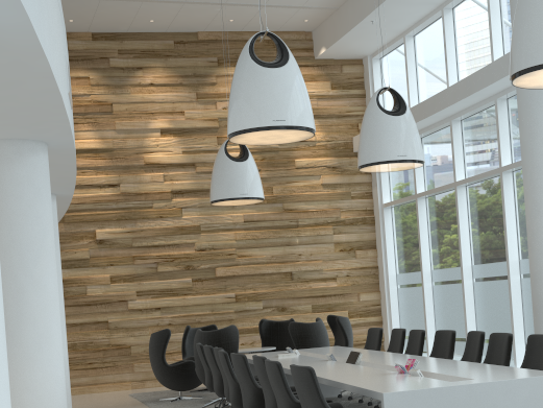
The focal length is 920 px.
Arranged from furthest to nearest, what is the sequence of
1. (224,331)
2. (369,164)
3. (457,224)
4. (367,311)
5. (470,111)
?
(367,311), (457,224), (470,111), (224,331), (369,164)

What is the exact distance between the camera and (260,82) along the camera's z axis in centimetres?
902

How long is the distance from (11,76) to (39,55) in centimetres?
56

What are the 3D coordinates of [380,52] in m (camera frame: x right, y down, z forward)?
(2.13, -2.90, 18.12)

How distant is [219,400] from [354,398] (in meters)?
1.92

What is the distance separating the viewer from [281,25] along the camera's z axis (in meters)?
18.2

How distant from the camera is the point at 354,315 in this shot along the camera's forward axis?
18183mm

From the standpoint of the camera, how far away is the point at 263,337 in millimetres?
16344

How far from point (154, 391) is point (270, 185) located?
4.61 meters

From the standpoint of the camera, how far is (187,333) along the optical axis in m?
15.7

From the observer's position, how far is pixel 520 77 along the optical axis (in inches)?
289

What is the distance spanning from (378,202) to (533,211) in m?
7.05

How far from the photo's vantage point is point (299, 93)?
29.9 feet

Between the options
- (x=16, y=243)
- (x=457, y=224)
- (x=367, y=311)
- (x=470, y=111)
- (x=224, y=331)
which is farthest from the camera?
(x=367, y=311)

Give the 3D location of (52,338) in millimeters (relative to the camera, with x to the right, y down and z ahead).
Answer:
(-2008, 1243, 8604)

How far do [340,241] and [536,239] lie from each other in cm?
731

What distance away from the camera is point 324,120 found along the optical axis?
18.5 meters

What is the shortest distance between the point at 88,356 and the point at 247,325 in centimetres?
302

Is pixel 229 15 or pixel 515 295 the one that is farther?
pixel 229 15

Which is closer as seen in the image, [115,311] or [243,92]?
[243,92]

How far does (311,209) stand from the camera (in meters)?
18.3

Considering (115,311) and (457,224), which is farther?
(115,311)

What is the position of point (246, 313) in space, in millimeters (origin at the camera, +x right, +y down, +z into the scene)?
(-483, 2116, 17837)
